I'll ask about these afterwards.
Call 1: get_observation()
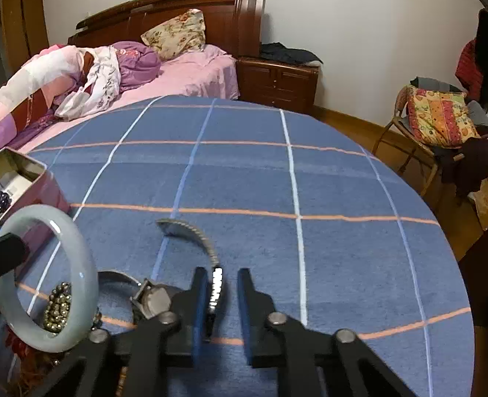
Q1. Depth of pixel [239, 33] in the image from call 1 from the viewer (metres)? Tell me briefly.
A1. Looks like 1.263 m.

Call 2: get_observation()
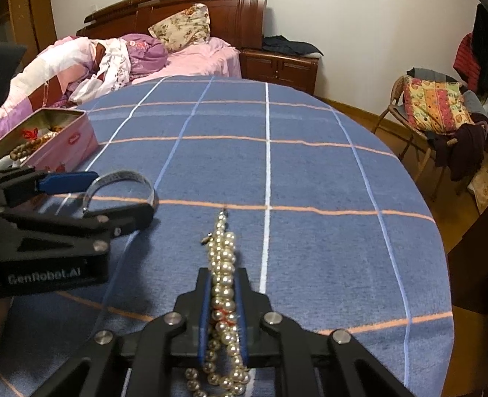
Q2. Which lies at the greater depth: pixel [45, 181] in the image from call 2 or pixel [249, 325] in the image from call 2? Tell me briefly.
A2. Pixel [45, 181] in the image from call 2 is the farther one.

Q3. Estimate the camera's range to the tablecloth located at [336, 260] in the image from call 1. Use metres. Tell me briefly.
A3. About 0.139 m from the camera.

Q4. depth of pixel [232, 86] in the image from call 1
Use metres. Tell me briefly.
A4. 1.317 m, roughly.

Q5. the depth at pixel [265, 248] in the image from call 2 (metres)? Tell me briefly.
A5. It's about 0.143 m away.

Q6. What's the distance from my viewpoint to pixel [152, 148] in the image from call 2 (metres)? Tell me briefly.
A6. I'd say 0.217 m.

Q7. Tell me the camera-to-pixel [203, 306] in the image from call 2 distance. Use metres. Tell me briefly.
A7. About 0.079 m.

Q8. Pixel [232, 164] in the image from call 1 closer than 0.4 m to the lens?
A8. yes

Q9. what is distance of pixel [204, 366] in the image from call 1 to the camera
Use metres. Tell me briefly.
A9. I'd say 0.092 m.

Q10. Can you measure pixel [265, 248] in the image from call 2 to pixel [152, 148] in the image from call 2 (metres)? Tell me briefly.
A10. About 0.156 m.

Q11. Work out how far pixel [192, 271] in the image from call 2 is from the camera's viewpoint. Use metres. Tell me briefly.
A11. It's 0.130 m away.

